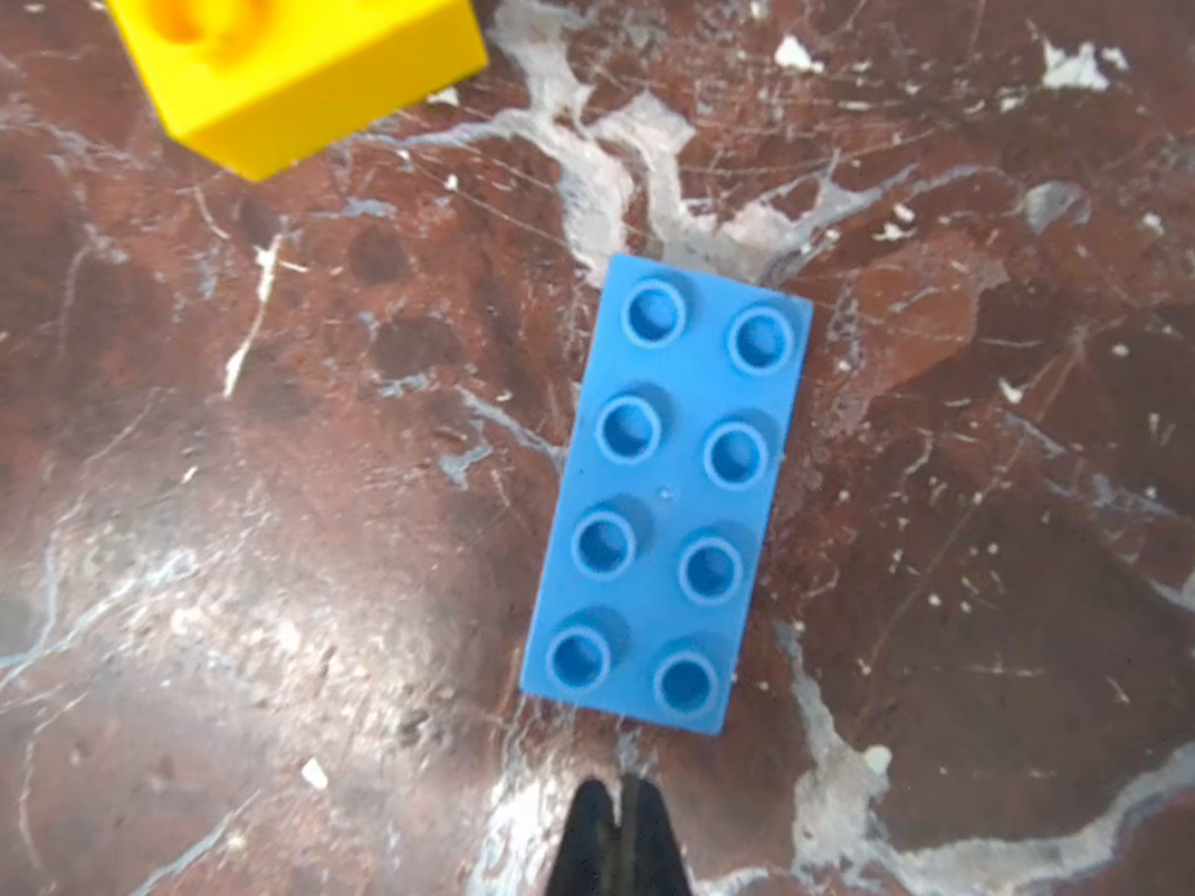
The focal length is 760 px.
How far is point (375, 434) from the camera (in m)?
0.131
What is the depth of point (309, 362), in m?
0.130
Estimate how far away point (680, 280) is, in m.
0.111
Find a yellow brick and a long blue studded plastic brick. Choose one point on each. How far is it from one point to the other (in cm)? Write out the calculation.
Yellow brick: at (296, 10), depth ≈ 7.3 cm
Long blue studded plastic brick: at (698, 345), depth ≈ 11.2 cm
Difference in the image plane ≈ 5.2 cm
Depth difference = 11.2 − 7.3 = 3.9 cm
Distance = √(difference in the image plane² + depth difference²) = √(5.2² + 3.9²) = 6.5 cm
